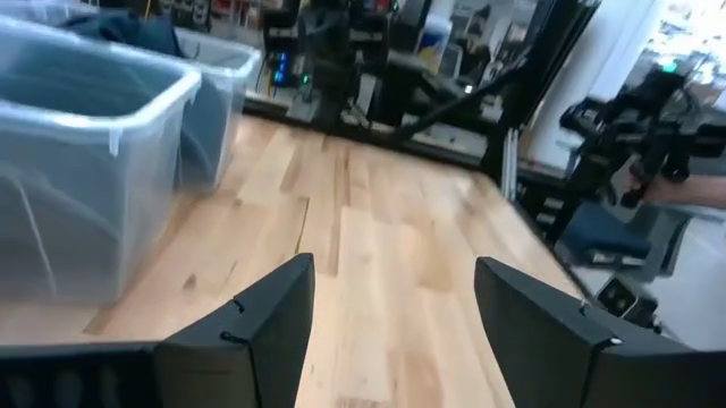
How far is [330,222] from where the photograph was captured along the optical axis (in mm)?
442

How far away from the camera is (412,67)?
1.030 meters

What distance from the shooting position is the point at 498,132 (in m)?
0.768

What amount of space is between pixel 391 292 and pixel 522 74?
57.2 cm

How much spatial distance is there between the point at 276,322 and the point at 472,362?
27.9 centimetres

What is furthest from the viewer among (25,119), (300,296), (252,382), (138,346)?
(25,119)

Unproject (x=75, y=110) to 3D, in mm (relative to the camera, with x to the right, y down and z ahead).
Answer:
(-298, -99, 372)

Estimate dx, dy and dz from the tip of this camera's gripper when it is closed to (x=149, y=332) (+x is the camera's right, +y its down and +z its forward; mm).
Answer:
(-160, 67, 142)

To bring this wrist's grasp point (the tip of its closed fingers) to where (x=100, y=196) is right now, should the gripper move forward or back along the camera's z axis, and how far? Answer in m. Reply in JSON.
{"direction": "forward", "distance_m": 0.118}

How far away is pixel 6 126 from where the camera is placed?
7.48 inches

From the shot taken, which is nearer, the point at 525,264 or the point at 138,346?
the point at 138,346

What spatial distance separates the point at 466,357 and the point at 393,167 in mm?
401

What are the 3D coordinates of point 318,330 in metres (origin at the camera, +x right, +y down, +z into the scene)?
(-0.038, 0.098, 0.293)

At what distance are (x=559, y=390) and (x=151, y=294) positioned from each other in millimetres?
293

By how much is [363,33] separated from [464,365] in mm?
459

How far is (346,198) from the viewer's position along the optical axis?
0.506 metres

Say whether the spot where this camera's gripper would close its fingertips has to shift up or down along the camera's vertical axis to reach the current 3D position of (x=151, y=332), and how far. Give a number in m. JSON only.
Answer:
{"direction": "down", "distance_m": 0.068}

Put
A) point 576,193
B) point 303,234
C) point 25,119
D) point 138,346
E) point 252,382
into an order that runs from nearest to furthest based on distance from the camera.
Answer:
point 138,346, point 252,382, point 25,119, point 303,234, point 576,193

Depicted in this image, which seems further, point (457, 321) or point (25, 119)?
point (457, 321)

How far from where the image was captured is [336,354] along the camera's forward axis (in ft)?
0.911

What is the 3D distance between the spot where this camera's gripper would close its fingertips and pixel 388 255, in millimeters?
305

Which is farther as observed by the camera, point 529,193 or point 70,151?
point 529,193

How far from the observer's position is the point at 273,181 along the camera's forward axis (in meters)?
0.491

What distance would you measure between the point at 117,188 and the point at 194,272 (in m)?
0.105

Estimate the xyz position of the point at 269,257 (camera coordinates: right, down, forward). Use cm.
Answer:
(-9.3, 4.9, 35.4)

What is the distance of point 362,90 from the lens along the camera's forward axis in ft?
2.367

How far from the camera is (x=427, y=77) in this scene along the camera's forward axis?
1.027 m
